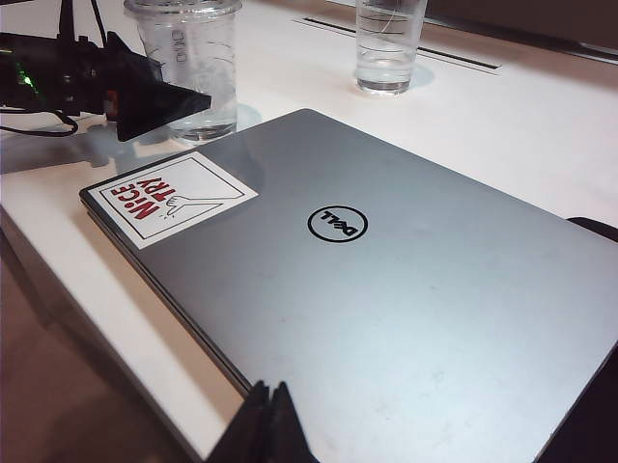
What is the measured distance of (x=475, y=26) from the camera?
71.8 centimetres

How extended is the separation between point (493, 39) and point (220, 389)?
2.296 feet

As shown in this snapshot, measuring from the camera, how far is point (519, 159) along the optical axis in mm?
404

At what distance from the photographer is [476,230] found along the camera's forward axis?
285 millimetres

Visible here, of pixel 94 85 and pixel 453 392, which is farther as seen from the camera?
pixel 94 85

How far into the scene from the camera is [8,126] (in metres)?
0.446

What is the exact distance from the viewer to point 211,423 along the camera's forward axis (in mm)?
206

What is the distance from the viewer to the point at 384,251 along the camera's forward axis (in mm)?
270

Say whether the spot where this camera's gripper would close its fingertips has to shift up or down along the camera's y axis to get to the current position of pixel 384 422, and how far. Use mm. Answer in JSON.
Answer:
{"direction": "down", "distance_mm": 44}

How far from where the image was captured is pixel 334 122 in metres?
0.411

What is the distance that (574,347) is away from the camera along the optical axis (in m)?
0.214

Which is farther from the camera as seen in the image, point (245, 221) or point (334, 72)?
point (334, 72)

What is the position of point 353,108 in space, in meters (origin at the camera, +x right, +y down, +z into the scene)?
(0.044, -0.136, 0.491)

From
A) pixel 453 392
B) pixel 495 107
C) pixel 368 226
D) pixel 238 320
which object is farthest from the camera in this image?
pixel 495 107

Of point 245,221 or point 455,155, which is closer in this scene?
point 245,221

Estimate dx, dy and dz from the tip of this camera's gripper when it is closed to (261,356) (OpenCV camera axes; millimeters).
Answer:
(-17, 24, 116)

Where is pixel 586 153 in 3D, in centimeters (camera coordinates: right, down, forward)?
(25.5, -7.2, 41.3)

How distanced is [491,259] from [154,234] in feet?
0.690

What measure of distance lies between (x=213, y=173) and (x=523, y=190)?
0.831 ft

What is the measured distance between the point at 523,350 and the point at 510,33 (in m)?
0.639

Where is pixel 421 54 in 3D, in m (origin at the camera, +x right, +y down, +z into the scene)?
(0.155, -0.255, 0.638)

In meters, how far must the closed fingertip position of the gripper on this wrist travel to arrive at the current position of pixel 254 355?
0.120

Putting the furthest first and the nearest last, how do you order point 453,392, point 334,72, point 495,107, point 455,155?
1. point 334,72
2. point 495,107
3. point 455,155
4. point 453,392

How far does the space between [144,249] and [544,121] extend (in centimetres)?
42.0

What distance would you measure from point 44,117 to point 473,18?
634mm

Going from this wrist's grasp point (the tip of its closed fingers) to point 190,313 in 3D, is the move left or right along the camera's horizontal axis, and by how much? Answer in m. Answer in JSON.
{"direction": "left", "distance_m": 0.057}

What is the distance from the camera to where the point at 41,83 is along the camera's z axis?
1.096 ft
